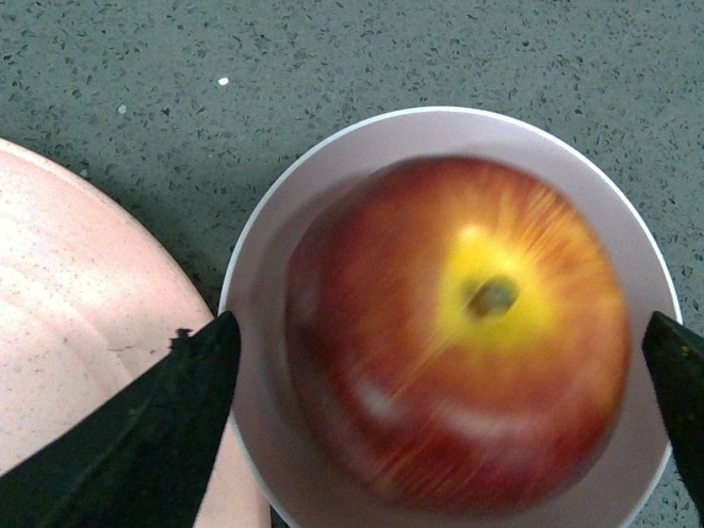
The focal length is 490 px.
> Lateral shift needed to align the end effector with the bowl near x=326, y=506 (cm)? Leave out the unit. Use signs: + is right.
-2.5
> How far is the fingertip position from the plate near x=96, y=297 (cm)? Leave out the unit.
10.0
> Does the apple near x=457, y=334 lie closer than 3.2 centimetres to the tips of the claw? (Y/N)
Y
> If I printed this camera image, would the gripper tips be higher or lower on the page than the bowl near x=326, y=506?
higher
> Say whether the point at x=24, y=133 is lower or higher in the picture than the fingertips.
higher
